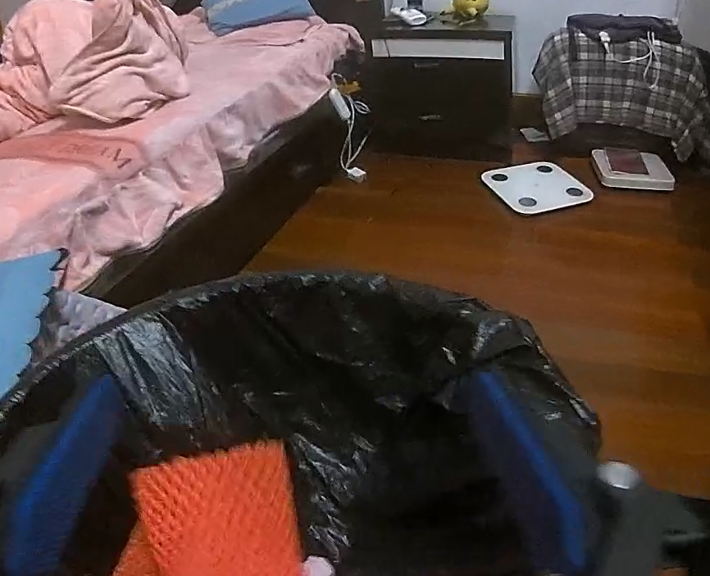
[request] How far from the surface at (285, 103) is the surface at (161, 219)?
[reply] 593 millimeters.
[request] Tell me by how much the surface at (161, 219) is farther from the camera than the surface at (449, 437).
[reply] 676 millimeters.
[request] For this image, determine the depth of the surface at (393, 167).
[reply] 1710 millimeters.
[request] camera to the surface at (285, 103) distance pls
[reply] 1358 millimeters.
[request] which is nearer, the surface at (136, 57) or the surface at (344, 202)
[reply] The surface at (136, 57).
